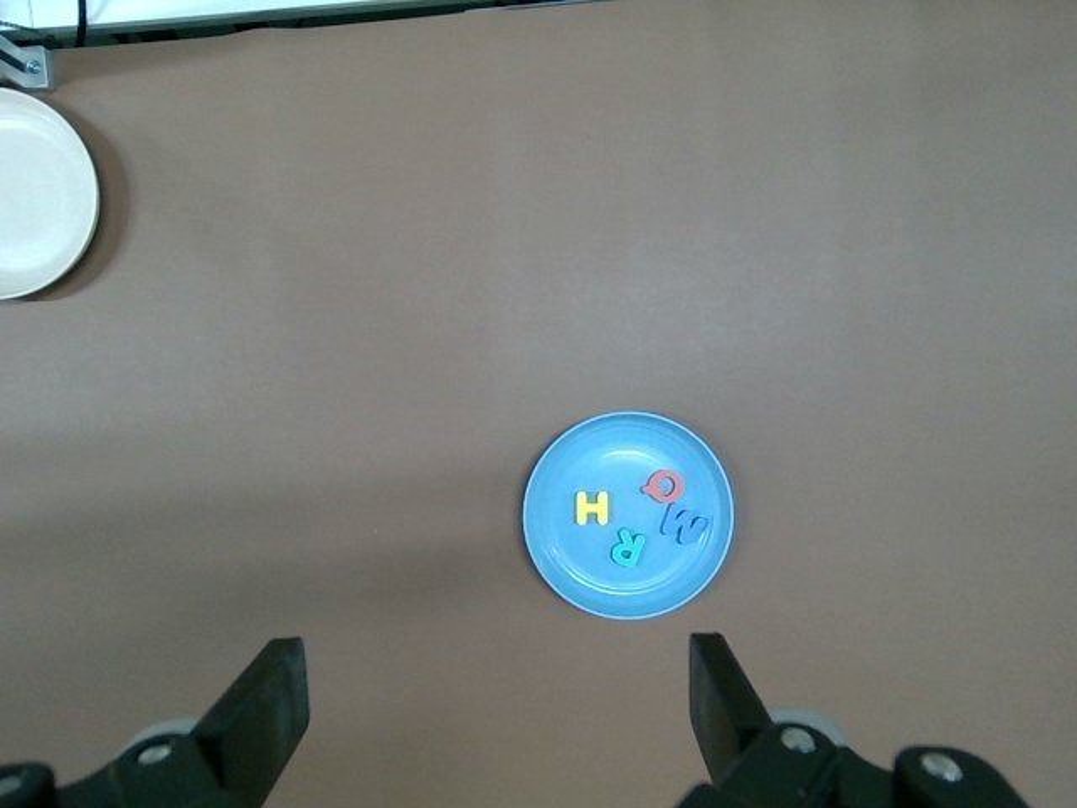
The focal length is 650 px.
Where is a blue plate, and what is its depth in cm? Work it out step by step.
Location: (589, 581)
Endpoints: (522, 515), (734, 515)
Apparent size = 734 - 522 = 212 px
True size: about 19.9 cm
Depth = focal length * true size / apparent size = 650 * 19.9 / 212 = 61.0 cm
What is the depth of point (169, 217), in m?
0.632
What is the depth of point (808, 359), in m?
0.625
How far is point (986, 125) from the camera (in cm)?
61.3
